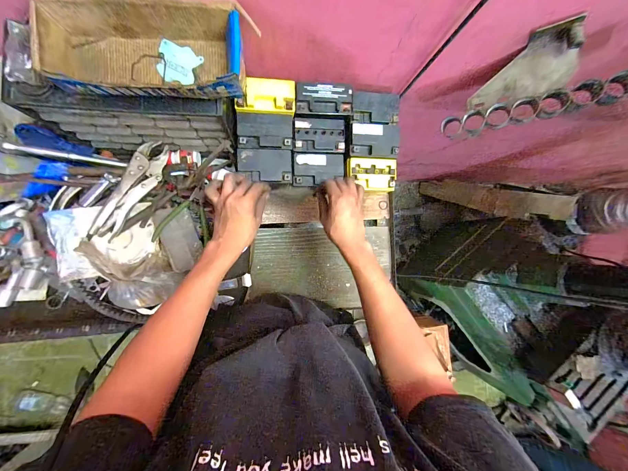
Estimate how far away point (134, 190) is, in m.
0.490
